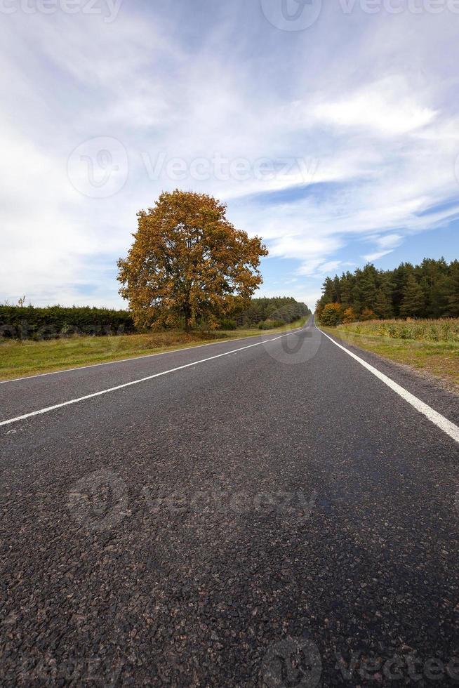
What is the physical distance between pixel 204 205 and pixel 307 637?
2619 centimetres

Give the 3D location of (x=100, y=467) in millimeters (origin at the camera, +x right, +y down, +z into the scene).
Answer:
(-995, 952, 2484)

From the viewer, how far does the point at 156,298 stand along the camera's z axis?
2256 centimetres

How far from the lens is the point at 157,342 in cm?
1941

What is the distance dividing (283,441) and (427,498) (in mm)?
1202

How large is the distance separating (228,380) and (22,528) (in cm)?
439

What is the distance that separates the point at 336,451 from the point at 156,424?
1.88 metres

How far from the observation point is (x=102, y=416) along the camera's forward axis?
12.8ft

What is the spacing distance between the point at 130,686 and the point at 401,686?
0.81 metres

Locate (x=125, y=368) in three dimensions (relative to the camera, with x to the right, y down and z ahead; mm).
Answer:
(-2724, 651, 8453)

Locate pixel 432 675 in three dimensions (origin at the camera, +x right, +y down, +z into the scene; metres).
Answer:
(0.61, 1.00, 0.98)

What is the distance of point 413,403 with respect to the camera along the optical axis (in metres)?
3.99

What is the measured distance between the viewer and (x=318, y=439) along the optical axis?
2.92 m

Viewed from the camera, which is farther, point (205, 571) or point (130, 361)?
point (130, 361)

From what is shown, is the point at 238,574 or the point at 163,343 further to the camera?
the point at 163,343

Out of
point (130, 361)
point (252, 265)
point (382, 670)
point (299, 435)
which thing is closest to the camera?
point (382, 670)

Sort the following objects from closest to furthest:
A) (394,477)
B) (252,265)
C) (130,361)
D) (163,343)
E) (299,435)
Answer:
(394,477), (299,435), (130,361), (163,343), (252,265)

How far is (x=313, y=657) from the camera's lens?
1045 millimetres

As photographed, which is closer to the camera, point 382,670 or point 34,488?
point 382,670

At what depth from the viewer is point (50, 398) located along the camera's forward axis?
16.7 feet

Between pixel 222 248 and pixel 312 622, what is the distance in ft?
79.9

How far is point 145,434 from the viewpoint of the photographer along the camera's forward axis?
3.20 m

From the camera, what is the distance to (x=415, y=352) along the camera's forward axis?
908 cm
